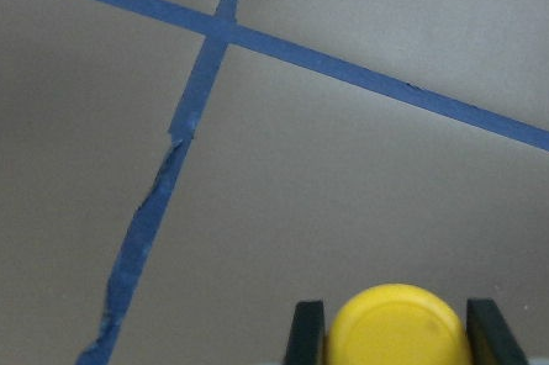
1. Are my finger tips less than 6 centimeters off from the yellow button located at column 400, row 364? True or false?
True.
